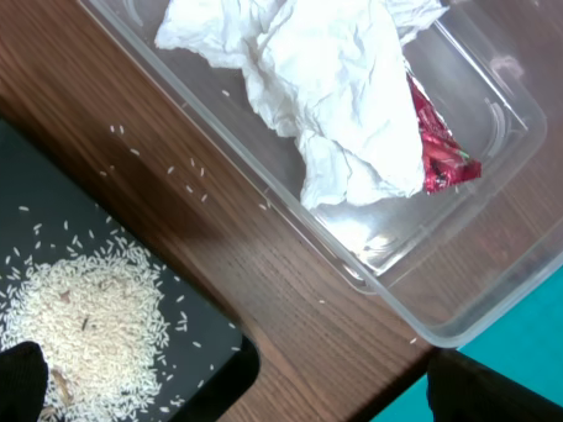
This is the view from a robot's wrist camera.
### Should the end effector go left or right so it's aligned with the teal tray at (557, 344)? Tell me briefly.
Looks like right.

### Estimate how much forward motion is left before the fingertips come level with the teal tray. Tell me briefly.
Approximately 17.8cm.

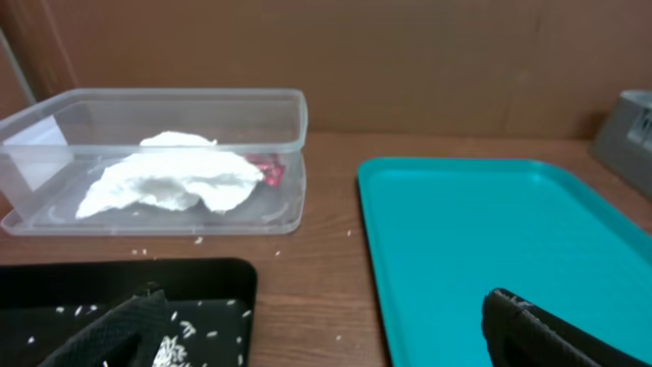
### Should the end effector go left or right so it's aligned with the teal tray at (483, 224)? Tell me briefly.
Looks like right.

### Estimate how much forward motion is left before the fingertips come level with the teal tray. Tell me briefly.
Approximately 25.6cm.

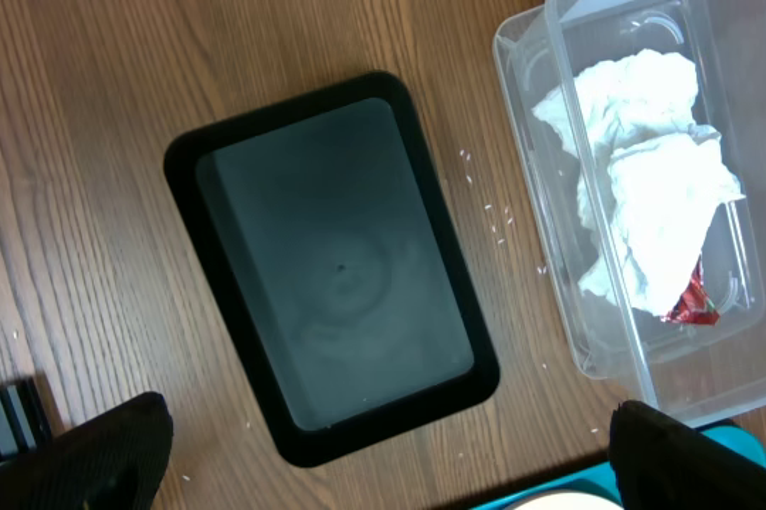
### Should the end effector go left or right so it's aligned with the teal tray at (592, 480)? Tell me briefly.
Looks like right.

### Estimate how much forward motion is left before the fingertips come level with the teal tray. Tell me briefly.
Approximately 22.2cm.

